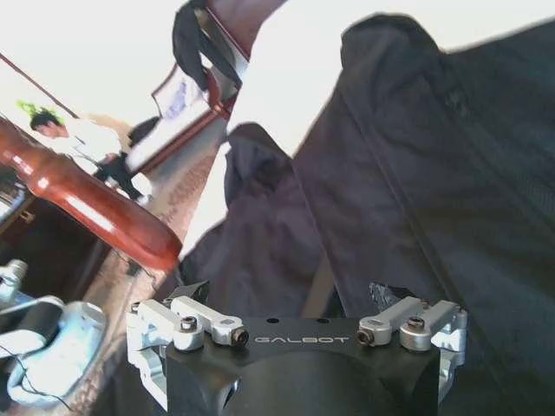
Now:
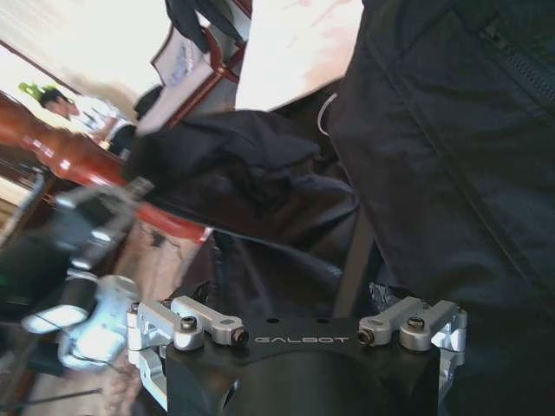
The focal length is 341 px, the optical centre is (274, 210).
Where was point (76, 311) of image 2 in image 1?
[35, 338]
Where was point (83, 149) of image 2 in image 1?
[64, 169]
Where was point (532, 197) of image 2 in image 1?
[484, 256]
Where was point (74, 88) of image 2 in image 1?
[72, 111]
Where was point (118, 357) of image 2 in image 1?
[72, 393]
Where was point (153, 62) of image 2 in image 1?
[153, 94]
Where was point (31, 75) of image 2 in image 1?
[31, 95]
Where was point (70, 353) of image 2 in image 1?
[21, 384]
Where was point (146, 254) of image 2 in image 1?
[119, 282]
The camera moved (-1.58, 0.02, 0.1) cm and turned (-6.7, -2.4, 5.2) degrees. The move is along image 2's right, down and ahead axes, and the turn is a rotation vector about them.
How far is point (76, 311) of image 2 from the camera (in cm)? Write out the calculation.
In image 1: (35, 338)
Lens distortion: small
Without the rotation = (35, 338) rotated by (6.7, 2.4, -5.2) degrees = (74, 310)
Shift in x = 74 - 76 = -2 px, too small to triangulate
Depth by eye ≈ 191.5 cm
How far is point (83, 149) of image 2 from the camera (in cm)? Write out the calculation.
In image 1: (64, 169)
Lens distortion: small
Without the rotation = (64, 169) rotated by (6.7, 2.4, -5.2) degrees = (75, 148)
Shift in x = 75 - 83 = -8 px, too small to triangulate
Depth by eye ≈ 59.8 cm
